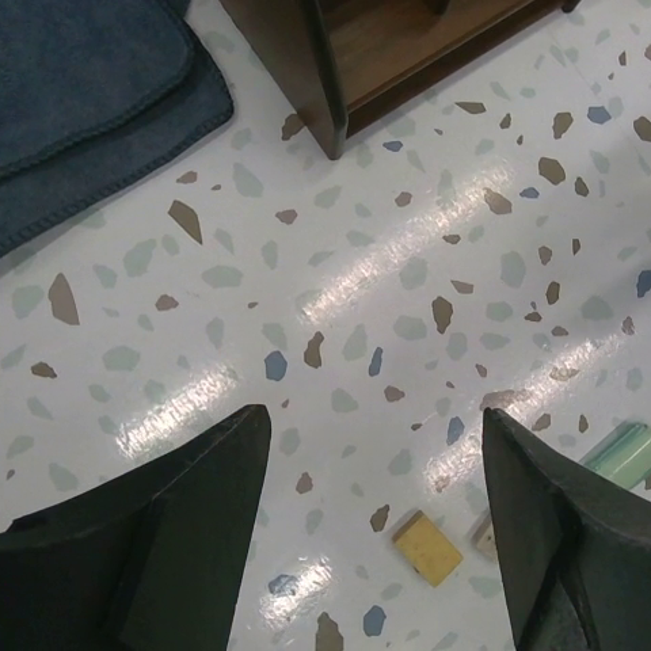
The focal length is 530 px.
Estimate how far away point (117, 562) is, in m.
0.067
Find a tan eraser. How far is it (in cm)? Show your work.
Position in the image: (429, 547)
Edge pixels: (403, 522), (449, 574)
Span in pixels = sqrt((449 - 403)**2 + (574 - 522)**2) = 69 px
Actual span ~ 3.6 cm
Depth = focal length * actual span / span in pixels = 530 * 3.6 / 69 = 27.7 cm
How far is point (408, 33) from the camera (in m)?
0.261
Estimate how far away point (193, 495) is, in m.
0.091
